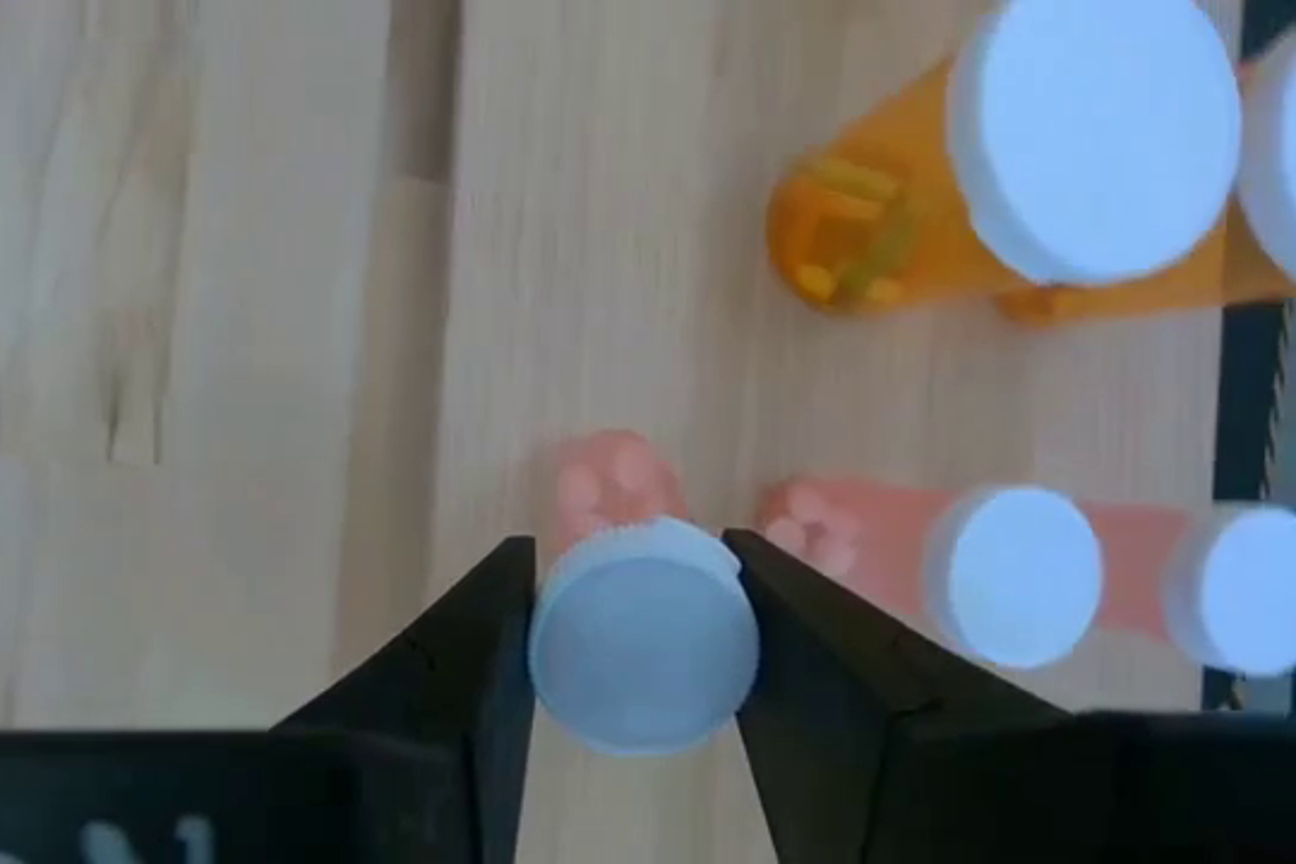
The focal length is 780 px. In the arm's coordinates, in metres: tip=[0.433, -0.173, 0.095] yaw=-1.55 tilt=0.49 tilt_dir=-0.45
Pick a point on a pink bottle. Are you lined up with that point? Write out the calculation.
Pink bottle: pixel (625, 598)
Spot straight below the gripper: (621, 567)
Offset right in the image ≈ -0.007 m
Offset up in the image ≈ -0.001 m
Image right, in the arm's axes = (cos(yaw), sin(yaw)) = (cos(-1.55), sin(-1.55)) = (0.021, -1.000)
Image up, in the arm's axes = (-sin(yaw), cos(yaw)) = (1.000, 0.021)
Move = offset right × image right + offset up × image up = -0.007 × (0.021, -1.000) + (-0.001) × (1.000, 0.021) = (-0.001, 0.007) m
Goal = tip + move = (0.433, -0.173) + (-0.001, 0.007) = (0.432, -0.166) m
Distance to move = √((-0.001)² + 0.007²) = 0.007 m
Lined up (within 0.02 m)? 0.007 < 0.02, so yes
